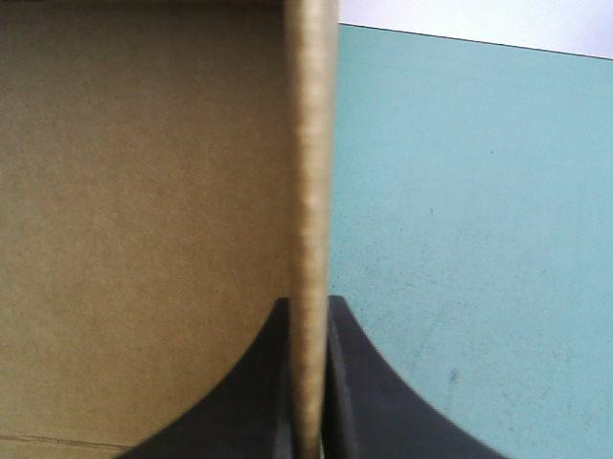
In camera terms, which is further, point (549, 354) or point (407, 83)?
point (407, 83)

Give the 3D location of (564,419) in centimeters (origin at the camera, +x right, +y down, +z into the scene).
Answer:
(19.5, 16.0, 35.9)

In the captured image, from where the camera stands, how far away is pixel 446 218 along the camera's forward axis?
1.438 feet

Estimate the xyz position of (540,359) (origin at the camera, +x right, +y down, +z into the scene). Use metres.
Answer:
(0.187, 0.121, 0.380)

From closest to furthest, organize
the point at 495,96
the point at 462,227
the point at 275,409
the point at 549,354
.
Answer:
1. the point at 275,409
2. the point at 549,354
3. the point at 462,227
4. the point at 495,96

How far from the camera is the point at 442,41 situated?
1.726 feet

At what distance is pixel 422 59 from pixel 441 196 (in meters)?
0.166

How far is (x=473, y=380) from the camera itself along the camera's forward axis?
377mm

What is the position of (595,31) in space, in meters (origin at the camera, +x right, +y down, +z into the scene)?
(0.303, -0.185, 0.499)

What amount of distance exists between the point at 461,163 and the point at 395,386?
1.344 feet

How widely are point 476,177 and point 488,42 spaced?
17.3 cm

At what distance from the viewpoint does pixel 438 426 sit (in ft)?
0.224

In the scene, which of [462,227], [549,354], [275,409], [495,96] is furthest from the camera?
[495,96]

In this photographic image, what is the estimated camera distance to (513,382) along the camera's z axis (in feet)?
1.227

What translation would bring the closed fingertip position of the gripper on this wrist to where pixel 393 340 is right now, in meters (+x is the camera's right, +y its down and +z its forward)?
(0.072, 0.080, 0.274)

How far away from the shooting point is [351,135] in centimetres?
48.4

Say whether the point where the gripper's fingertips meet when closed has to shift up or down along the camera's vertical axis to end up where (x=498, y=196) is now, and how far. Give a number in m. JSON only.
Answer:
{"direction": "up", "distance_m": 0.042}

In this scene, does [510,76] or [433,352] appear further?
[510,76]

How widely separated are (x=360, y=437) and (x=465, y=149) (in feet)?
1.439

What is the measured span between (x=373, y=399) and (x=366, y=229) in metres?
0.369

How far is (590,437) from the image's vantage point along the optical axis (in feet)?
1.155

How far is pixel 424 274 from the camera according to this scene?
418 mm

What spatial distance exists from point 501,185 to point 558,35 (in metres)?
0.194

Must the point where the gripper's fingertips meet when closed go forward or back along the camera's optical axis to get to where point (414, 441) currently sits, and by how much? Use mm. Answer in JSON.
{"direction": "back", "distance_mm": 59}

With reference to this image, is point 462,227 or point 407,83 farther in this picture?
point 407,83

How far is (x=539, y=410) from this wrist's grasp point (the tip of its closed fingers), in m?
0.324

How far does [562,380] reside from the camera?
0.371 metres
